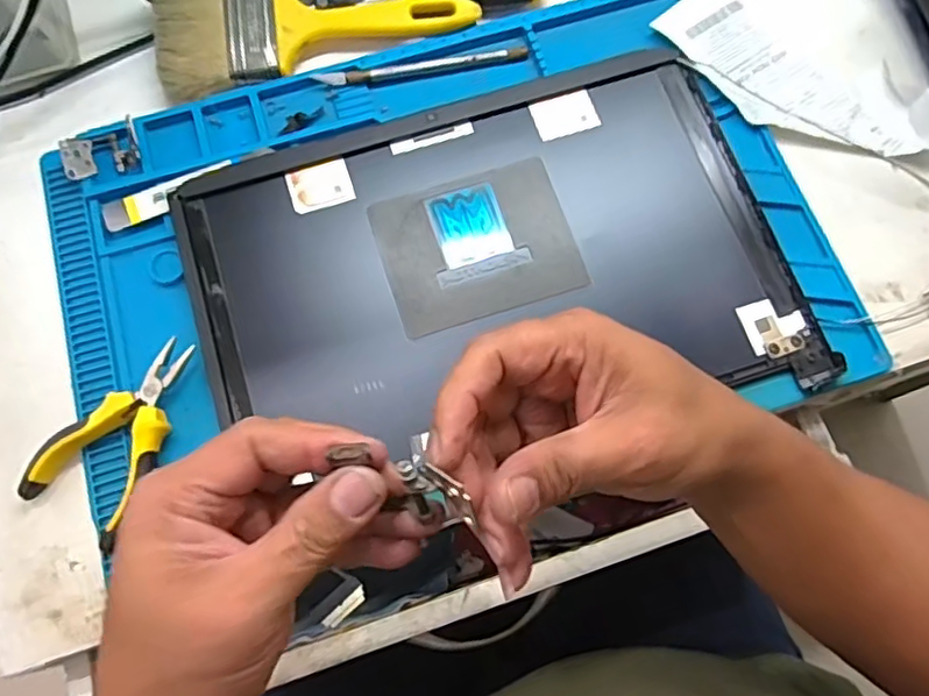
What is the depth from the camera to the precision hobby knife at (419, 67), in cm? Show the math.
Opposite edges: (313, 80), (528, 52)
Physical size parallel to the image plane ≈ 15.1 cm
Apparent size = √((528 − 313)² + (80 − 52)²) = 217 px
Focal length ≈ 680 px
Distance from the camera = focal length × physical size ÷ apparent size = 680 × 15.1 ÷ 217 = 47.3 cm
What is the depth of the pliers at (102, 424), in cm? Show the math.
Opposite edges: (18, 494), (195, 346)
Physical size parallel to the image plane ≈ 13.4 cm
Apparent size = √((195 − 18)² + (494 − 346)²) = 231 px
Distance from the camera = focal length × physical size ÷ apparent size = 680 × 13.4 ÷ 231 = 39.4 cm
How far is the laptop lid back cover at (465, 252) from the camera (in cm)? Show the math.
Opposite edges: (199, 342), (760, 214)
Physical size parallel to the image plane ≈ 36.2 cm
Apparent size = √((760 − 199)² + (342 − 214)²) = 575 px
Distance from the camera = focal length × physical size ÷ apparent size = 680 × 36.2 ÷ 575 = 42.8 cm
